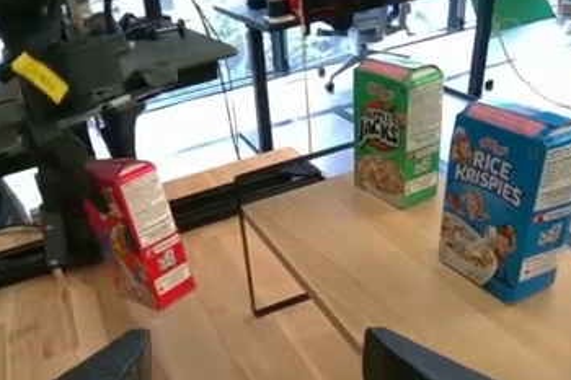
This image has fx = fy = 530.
How far is the blue cereal box located at (x=521, y=149) from my fingertips?
=> 11.4in
What is the projected distance from the fingertips to the red box located at (x=141, y=240) along the approach direction?
=> 12.4in
Where does the green cereal box located at (x=397, y=83) sit laterally compared with the fingertips?
=> Right: 5.5in
In this wrist-cam shot, is the red box located at (x=141, y=240) on the left or the right side of the fingers?
=> Left
vertical gripper-frame offset to the green cereal box located at (x=397, y=83)?
=> Up: 1.5in
In gripper-forward terms, how far away is the green cereal box located at (x=397, y=83) from the tips?
=> 14.4in
